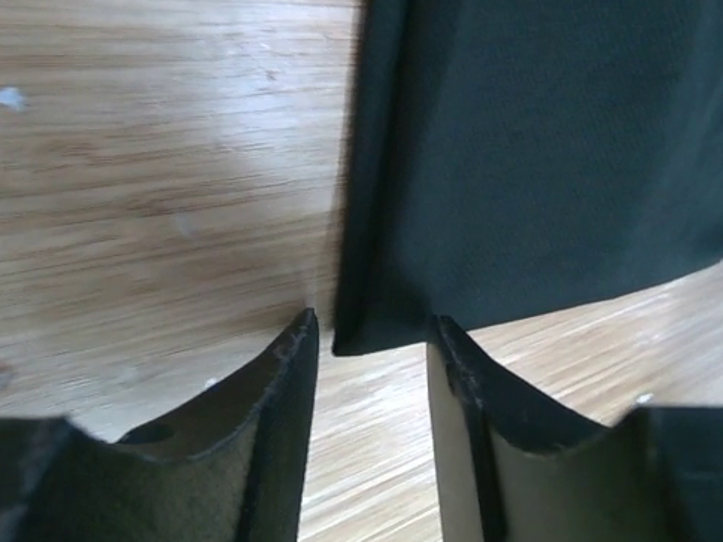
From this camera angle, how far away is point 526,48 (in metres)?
0.140

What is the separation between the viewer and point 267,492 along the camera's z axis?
82mm

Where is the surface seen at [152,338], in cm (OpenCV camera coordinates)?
(-4.5, 1.5, 13.0)

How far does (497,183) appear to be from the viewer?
15.7 cm

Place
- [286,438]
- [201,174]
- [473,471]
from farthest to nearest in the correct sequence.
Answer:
[201,174]
[286,438]
[473,471]

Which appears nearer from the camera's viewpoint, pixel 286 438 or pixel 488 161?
pixel 286 438

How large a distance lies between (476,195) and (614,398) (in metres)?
0.184

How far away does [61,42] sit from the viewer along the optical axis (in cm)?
9.5

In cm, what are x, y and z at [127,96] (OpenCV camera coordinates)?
(-4.1, -3.1, 10.4)

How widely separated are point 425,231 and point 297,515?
7.3 centimetres

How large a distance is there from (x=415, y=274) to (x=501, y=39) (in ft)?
0.205

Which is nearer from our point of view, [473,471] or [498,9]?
[473,471]

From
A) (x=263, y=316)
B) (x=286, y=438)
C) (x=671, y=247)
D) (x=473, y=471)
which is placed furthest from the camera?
(x=671, y=247)

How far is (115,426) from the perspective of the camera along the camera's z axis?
0.136 metres

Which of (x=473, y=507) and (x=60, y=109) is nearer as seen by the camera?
(x=473, y=507)

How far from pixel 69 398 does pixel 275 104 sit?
0.246 feet

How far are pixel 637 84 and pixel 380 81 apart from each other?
8.7 centimetres

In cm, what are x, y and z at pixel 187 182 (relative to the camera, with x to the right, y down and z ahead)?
(-3.5, -1.8, 11.7)

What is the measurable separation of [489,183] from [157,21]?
0.091 metres

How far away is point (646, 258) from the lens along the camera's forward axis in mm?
222

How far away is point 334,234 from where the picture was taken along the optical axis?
0.143 meters

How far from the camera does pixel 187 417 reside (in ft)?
0.271

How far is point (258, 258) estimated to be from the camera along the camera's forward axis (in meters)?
0.135
